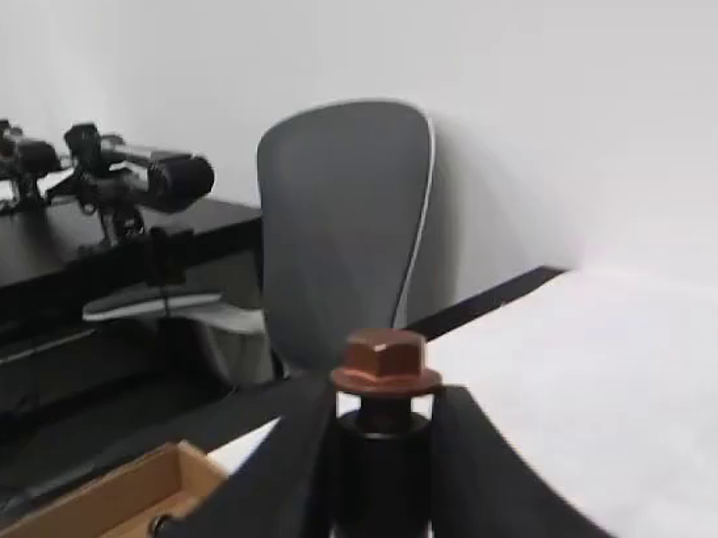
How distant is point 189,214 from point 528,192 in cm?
91.5

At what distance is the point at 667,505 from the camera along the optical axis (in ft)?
1.434

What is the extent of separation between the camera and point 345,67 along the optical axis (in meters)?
1.138

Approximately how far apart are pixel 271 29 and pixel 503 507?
131.1 centimetres

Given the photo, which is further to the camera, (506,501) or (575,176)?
(575,176)

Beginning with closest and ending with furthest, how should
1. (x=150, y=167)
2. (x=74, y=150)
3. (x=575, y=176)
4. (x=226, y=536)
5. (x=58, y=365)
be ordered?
(x=226, y=536) < (x=575, y=176) < (x=150, y=167) < (x=74, y=150) < (x=58, y=365)

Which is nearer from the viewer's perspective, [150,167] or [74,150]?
[150,167]

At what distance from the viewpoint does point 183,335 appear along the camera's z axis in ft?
7.343

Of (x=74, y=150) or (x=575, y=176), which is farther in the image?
(x=74, y=150)

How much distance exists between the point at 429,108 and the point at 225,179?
2.471 feet

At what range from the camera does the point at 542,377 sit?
24.41 inches

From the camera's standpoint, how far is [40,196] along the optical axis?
194.4 cm

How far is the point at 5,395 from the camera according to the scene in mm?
2333

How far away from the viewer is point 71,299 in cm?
125.3

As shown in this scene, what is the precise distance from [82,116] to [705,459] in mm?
2224

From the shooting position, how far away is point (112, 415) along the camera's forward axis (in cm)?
211.4

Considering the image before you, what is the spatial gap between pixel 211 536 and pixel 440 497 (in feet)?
0.146

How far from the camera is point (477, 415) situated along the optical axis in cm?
10.3

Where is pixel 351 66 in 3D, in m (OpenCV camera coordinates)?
(-0.014, -0.354, 1.127)

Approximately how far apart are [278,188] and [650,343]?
2.552ft

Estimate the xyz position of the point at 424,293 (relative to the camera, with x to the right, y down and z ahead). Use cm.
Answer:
(11.9, 4.4, 116.9)

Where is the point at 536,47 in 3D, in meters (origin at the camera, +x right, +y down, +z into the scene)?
(0.231, -0.289, 0.839)

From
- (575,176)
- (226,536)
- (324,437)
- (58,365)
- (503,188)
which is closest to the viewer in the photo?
(226,536)
